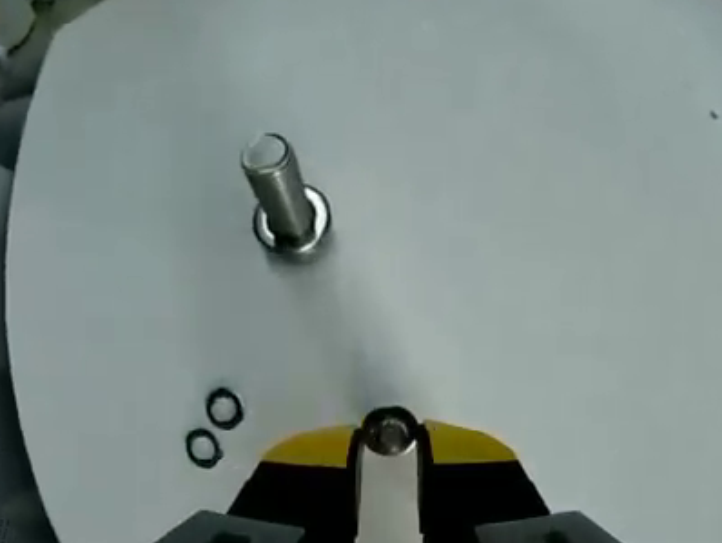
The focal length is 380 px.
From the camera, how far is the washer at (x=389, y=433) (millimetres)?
Estimated at 121 millimetres.
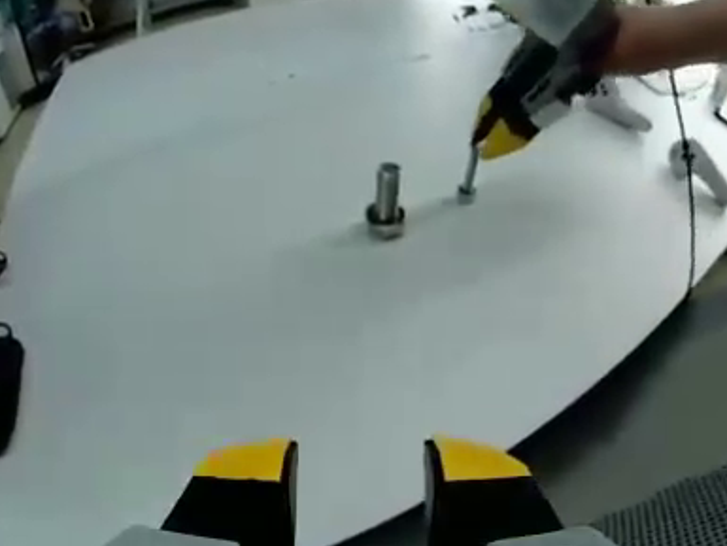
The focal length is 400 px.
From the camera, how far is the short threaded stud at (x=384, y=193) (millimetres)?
Estimated at 328 millimetres.
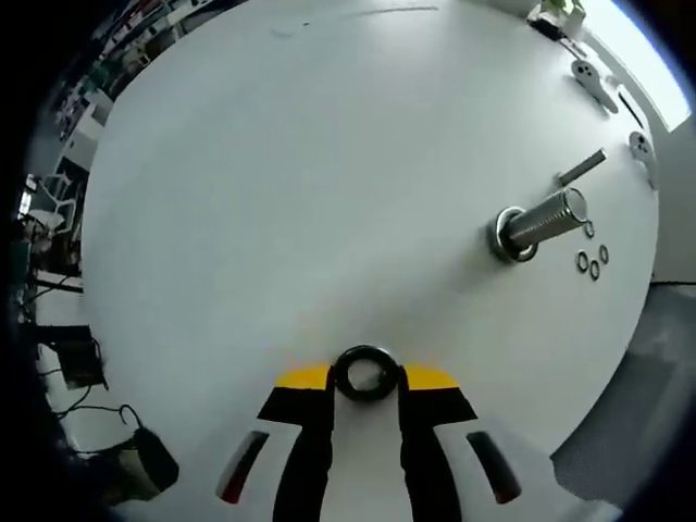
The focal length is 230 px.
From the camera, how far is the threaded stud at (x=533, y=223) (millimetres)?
Estimated at 91 millimetres.
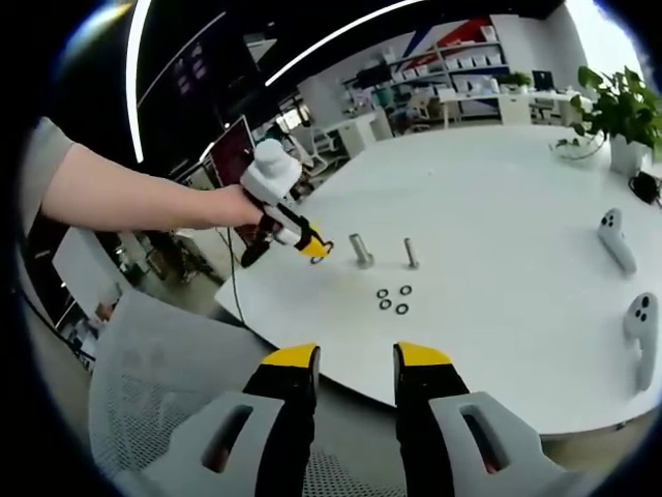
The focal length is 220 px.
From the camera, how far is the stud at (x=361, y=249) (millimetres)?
Estimated at 387 millimetres.
